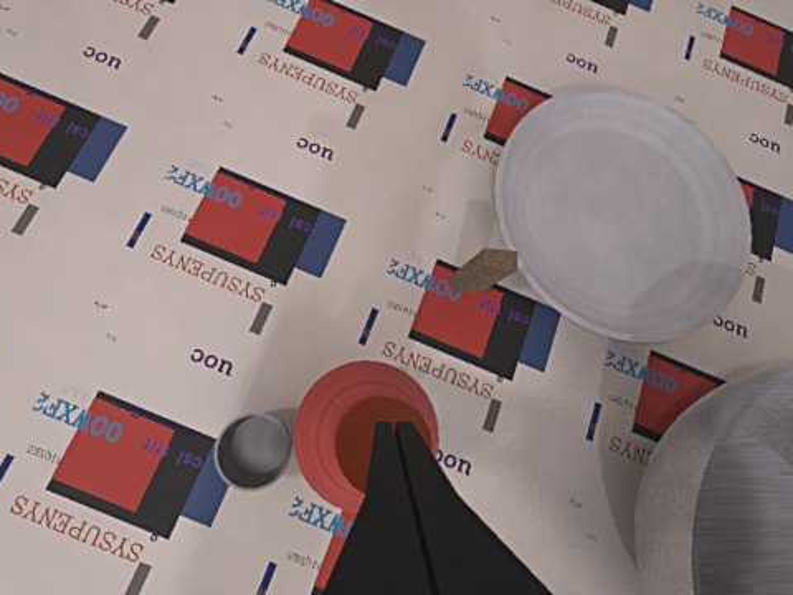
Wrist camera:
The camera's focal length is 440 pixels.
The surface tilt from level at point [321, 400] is 59 deg.
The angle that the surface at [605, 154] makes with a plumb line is 90 deg.
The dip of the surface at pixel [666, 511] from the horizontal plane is 82 deg.
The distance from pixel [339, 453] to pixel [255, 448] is 14cm.
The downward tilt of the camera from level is 73 deg.
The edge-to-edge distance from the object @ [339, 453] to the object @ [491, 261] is 8cm.
